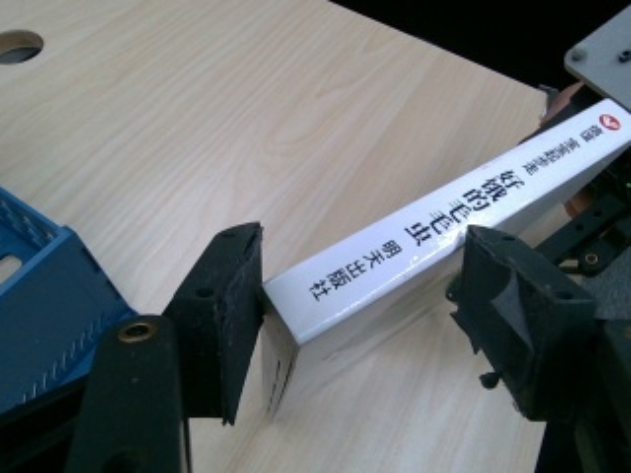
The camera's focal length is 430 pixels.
point (434, 251) depth value - 4.3 in
point (326, 221) z-depth - 12.5 in
point (454, 67) behind point (346, 251) (depth) - 12.5 in
distant one of point (204, 66), point (432, 312) - point (204, 66)
lens-to-point (213, 328) distance - 2.8 in
true distance point (326, 221) to point (213, 328) - 9.8 in
dist point (434, 251) to point (454, 67) - 14.8 in
